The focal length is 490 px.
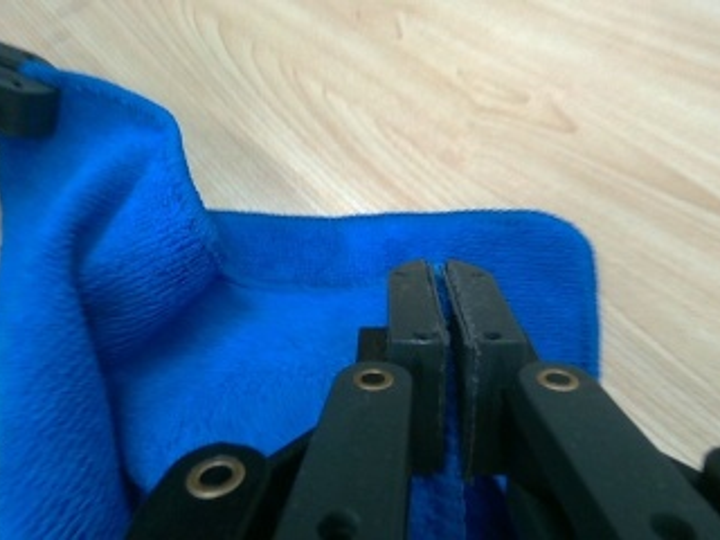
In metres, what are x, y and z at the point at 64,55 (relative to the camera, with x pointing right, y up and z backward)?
(-0.156, 0.114, -0.268)

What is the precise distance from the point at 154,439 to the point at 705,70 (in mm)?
255

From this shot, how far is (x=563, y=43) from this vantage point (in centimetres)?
22.5

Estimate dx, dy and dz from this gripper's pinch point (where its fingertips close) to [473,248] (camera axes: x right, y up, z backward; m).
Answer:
(0.021, 0.013, -0.046)

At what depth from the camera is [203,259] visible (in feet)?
0.518

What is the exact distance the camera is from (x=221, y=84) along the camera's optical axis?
9.45 inches

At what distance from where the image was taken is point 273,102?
22.9cm

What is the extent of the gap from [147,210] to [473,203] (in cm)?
11.4

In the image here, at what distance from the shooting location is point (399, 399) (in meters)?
0.066

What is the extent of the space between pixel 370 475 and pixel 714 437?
0.440ft

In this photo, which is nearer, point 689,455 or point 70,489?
point 70,489

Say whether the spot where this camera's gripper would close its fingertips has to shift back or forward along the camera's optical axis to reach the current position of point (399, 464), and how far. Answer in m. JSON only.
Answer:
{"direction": "back", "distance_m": 0.058}

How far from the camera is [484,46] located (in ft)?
0.756

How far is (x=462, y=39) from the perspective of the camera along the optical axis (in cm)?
23.5

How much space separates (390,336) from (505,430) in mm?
23

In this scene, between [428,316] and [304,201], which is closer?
[428,316]

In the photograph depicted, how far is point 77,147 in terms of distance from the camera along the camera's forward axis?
0.593 ft

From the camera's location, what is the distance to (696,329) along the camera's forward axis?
15.1cm

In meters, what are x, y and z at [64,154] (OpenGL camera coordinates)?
(-0.105, 0.041, -0.181)

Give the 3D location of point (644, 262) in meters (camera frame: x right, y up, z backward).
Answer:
(0.100, 0.003, -0.165)

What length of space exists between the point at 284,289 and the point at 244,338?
25mm

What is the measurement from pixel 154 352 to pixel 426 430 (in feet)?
0.314

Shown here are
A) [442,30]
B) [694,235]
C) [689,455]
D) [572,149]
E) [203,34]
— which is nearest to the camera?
[689,455]

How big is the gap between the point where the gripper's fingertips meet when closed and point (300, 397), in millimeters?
42

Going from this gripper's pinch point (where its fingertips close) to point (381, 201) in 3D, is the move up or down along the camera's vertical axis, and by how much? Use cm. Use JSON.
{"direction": "up", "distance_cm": 3.3}

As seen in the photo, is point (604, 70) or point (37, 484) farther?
point (604, 70)

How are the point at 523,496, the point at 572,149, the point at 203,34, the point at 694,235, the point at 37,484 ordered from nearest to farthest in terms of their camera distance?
the point at 523,496
the point at 37,484
the point at 694,235
the point at 572,149
the point at 203,34
